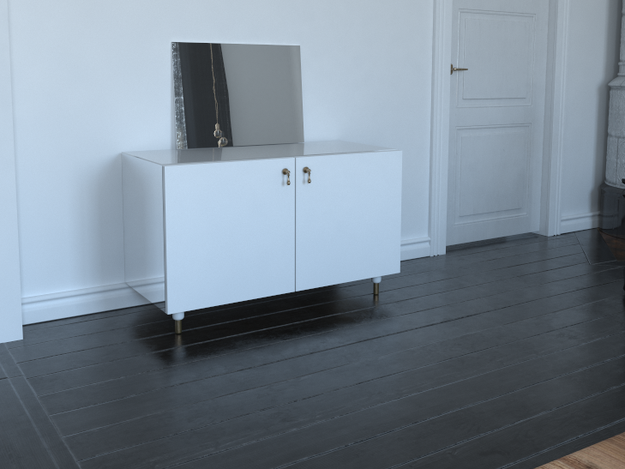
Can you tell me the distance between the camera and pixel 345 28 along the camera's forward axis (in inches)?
157

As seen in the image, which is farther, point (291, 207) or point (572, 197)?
point (572, 197)

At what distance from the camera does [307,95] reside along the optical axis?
394cm

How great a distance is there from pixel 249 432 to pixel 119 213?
1502 mm

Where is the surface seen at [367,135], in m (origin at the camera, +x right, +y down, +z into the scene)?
(0.31, -0.55, 4.19)

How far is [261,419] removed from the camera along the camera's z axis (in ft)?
8.22

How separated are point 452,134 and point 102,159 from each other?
216 cm

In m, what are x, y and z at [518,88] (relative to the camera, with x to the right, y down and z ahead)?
(1.34, -0.95, 4.82)

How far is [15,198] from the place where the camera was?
3.10 m

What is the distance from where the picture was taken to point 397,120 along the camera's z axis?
14.0 ft

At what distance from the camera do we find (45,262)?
3.42m

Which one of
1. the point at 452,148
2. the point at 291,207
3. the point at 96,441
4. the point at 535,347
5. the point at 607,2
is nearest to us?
the point at 96,441

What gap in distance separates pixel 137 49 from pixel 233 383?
1611 mm

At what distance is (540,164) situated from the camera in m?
5.05

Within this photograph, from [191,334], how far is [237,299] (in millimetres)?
237

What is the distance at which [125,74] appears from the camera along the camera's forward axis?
11.3 ft

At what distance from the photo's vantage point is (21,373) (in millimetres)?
2888

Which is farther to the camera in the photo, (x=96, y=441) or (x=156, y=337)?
(x=156, y=337)

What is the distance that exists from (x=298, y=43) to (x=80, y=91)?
3.74 ft

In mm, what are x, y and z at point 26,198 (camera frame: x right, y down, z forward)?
(-1233, -159, 3320)

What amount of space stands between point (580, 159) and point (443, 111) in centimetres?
135

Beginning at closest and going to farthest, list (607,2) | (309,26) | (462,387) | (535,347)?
(462,387), (535,347), (309,26), (607,2)

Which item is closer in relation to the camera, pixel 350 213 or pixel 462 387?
pixel 462 387
